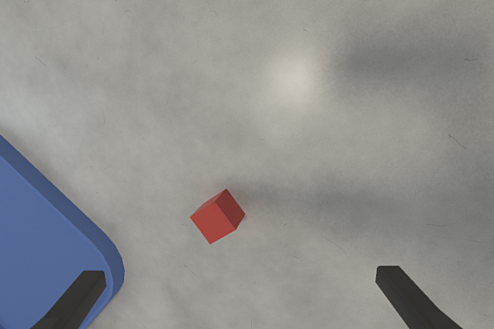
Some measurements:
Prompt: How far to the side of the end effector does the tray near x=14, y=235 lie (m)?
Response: left 0.285 metres

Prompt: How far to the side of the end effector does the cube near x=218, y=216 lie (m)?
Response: left 0.016 metres

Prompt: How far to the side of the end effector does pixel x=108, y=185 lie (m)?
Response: left 0.135 metres

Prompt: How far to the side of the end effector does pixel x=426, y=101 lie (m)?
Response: right 0.125 metres

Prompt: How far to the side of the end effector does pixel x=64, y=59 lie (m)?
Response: left 0.163 metres

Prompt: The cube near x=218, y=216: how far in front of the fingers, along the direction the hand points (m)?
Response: 0.113 metres

